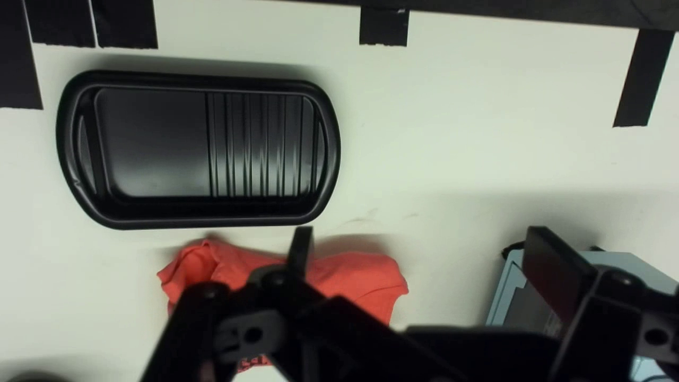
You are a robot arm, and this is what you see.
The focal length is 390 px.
Can you tell me which is farther away, the point at <214, 222> or the point at <515, 242>?
the point at <515, 242>
Can you tell me which is farther away, the point at <441, 266> or the point at <140, 45>?
the point at <441, 266>
Can you tell me which is farther away, the point at <125, 220> or the point at <614, 175>?
the point at <614, 175>
What's the depth to the point at <8, 110>?
approx. 36.3cm
Not the pixel distance, the real one: how far is the point at <140, 45> from the point at <441, 266>?
approx. 42.3cm
